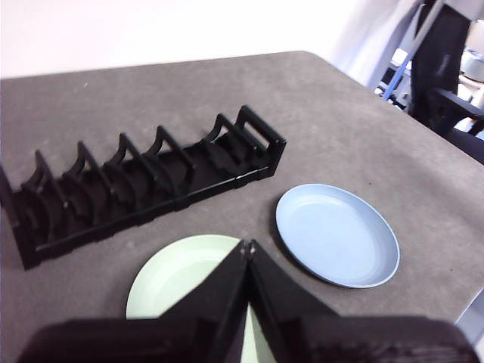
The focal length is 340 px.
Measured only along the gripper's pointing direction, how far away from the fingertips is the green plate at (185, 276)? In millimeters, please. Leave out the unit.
250
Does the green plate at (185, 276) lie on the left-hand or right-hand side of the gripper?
left
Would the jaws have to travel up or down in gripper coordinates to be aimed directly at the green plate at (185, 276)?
down
